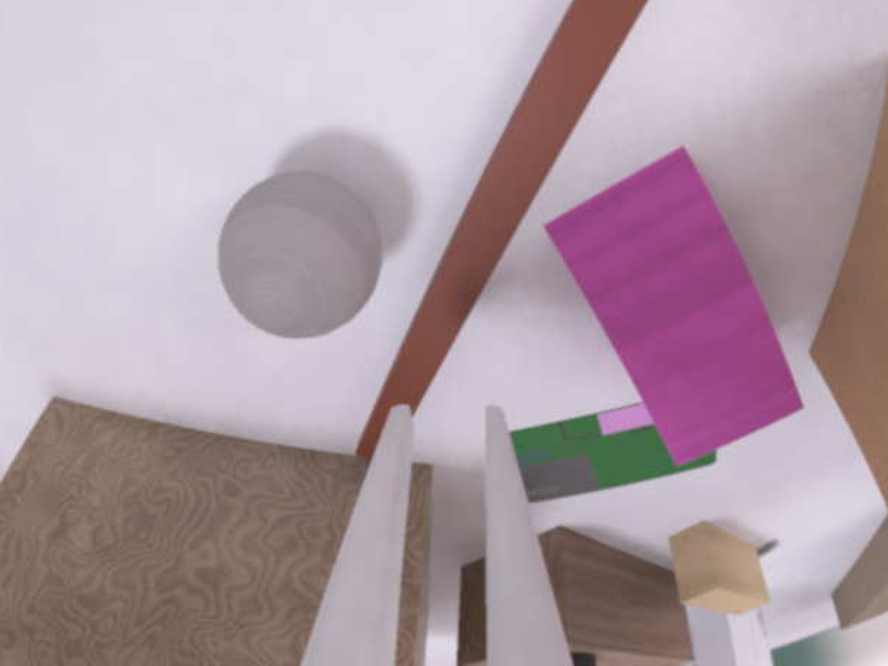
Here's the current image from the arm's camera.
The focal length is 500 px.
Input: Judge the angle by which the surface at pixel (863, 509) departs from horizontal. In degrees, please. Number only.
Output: 0
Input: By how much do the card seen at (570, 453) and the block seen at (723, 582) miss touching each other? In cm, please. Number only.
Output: 5.7
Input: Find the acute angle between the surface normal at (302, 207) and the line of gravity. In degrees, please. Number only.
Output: 64
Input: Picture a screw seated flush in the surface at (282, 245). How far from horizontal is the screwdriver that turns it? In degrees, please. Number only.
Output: 53
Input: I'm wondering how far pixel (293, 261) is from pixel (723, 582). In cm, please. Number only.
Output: 24.1
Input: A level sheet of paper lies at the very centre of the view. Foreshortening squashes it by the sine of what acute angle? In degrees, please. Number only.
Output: 49
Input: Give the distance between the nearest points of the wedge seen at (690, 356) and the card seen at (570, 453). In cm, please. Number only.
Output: 0.8
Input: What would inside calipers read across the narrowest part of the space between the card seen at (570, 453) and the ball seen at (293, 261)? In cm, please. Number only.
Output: 8.4
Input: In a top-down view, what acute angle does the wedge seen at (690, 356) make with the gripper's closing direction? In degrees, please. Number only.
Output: 54
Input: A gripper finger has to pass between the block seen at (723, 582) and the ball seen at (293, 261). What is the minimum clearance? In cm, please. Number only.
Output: 21.1
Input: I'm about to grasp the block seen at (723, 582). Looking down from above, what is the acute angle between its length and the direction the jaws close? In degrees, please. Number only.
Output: 41
